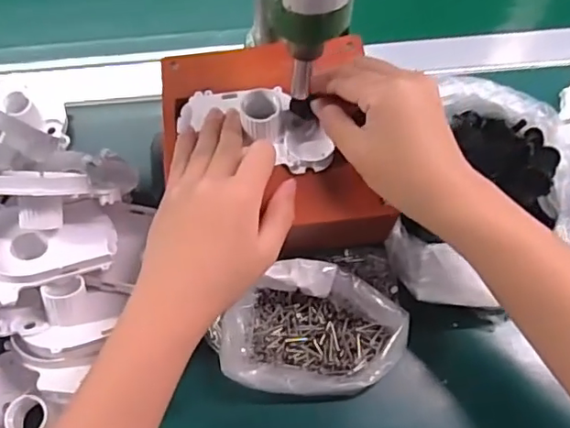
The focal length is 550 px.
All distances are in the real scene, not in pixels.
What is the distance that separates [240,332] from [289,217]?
0.084 meters

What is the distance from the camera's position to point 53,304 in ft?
1.115

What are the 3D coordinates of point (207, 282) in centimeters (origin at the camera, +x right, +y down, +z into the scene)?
(-4.4, 3.9, 30.6)

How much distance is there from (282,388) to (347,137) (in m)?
0.166

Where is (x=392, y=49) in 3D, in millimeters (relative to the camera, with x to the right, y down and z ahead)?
(147, -225, 797)

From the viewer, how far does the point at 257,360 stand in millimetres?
372

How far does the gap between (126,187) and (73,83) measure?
5.32 inches

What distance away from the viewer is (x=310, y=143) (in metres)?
0.381

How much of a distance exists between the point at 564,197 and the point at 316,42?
0.226m

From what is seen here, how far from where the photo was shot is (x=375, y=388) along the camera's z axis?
0.372 meters

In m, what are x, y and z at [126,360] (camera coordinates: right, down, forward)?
(-0.084, 0.078, 0.284)

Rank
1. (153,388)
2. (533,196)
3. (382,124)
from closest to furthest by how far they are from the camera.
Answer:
1. (153,388)
2. (382,124)
3. (533,196)

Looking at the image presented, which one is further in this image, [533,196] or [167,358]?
[533,196]

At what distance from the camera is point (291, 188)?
35.4 centimetres

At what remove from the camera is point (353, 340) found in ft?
1.254

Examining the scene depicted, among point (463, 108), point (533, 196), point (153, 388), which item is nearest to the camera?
point (153, 388)

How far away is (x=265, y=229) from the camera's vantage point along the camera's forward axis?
1.097 feet

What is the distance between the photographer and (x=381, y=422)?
36.5cm

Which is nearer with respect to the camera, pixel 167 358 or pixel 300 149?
pixel 167 358

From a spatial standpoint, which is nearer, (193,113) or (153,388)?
(153,388)

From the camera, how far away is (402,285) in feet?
1.304

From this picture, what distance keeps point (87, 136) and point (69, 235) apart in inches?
5.95

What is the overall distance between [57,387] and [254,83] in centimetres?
24.8
